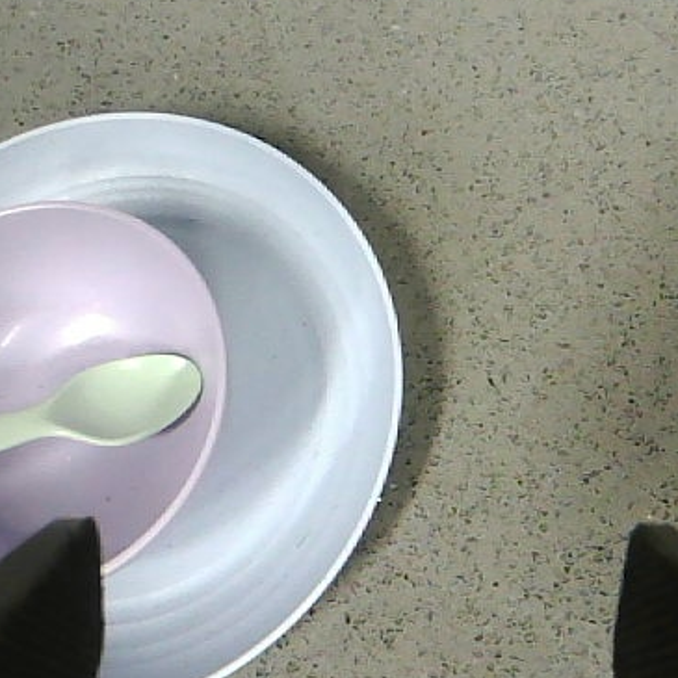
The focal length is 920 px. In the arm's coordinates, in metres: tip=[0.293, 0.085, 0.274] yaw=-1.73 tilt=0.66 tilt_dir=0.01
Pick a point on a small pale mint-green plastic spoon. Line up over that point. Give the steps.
Small pale mint-green plastic spoon: pixel (121, 402)
Going straight down, the gripper lands at: (435, 607)
Offset right in the image ≈ -0.111 m
Offset up in the image ≈ 0.069 m
Image right, in the arm's axes = (cos(yaw), sin(yaw)) = (cos(-1.73), sin(-1.73)) = (-0.159, -0.987)
Image up, in the arm's axes = (-sin(yaw), cos(yaw)) = (0.987, -0.159)
Move = offset right × image right + offset up × image up = -0.111 × (-0.159, -0.987) + 0.069 × (0.987, -0.159) = (0.086, 0.099) m
New position = tip + move = (0.293, 0.085) + (0.086, 0.099) = (0.379, 0.184) m
Distance to move = √(0.086² + 0.099²) = 0.131 m
Lined up to begin with (within 0.02 m)? 0.131 ≥ 0.02, so no
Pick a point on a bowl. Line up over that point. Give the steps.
Bowl: pixel (47, 290)
Going straight down, the gripper lands at: (435, 607)
Offset right in the image ≈ -0.145 m
Offset up in the image ≈ 0.112 m
Image right, in the arm's axes = (cos(yaw), sin(yaw)) = (cos(-1.73), sin(-1.73)) = (-0.159, -0.987)
Image up, in the arm's axes = (-sin(yaw), cos(yaw)) = (0.987, -0.159)
Move = offset right × image right + offset up × image up = -0.145 × (-0.159, -0.987) + 0.112 × (0.987, -0.159) = (0.134, 0.125) m
New position = tip + move = (0.293, 0.085) + (0.134, 0.125) = (0.427, 0.210) m
Distance to move = √(0.134² + 0.125²) = 0.183 m
Lined up to begin with (within 0.02 m)? 0.183 ≥ 0.02, so no
